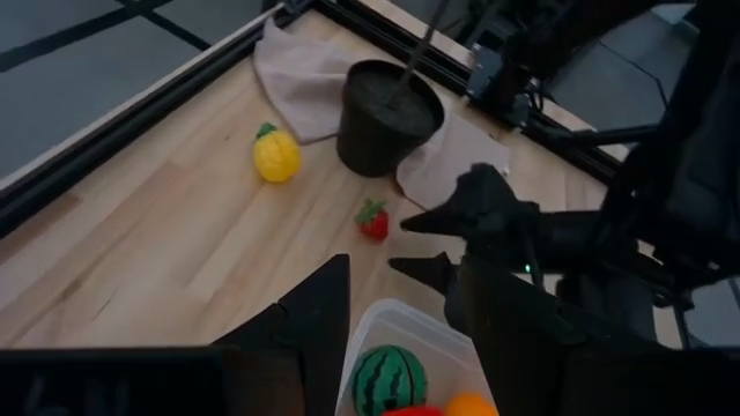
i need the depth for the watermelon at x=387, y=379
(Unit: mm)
Roughly 275 millimeters
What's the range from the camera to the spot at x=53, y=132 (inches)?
Roughly 48.3 inches
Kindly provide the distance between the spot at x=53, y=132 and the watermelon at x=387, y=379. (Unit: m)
Roughly 1.481 meters
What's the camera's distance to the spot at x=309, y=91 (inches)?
Roughly 19.3 inches
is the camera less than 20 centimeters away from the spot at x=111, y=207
No
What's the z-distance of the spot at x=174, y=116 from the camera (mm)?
Roughly 405 millimeters
